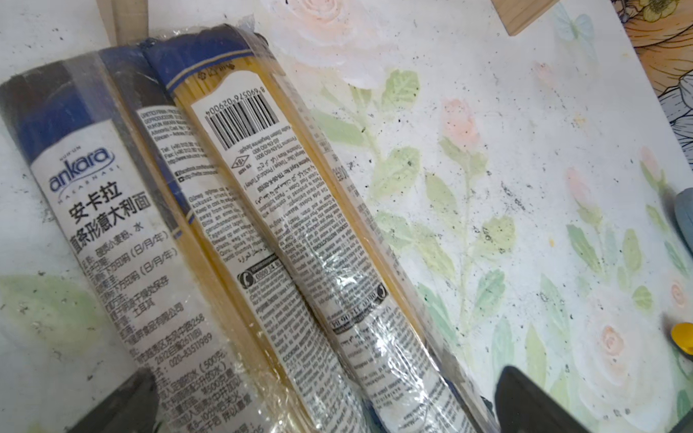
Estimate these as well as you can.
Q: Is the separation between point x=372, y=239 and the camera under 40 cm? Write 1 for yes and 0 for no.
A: 1
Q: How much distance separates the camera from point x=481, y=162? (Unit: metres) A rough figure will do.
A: 0.30
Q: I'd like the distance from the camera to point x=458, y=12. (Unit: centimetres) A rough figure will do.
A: 35
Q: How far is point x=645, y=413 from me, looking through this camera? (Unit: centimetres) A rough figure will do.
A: 32
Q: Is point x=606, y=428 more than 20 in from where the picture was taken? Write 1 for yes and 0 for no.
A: 0
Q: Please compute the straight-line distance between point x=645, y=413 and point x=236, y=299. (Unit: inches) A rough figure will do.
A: 14
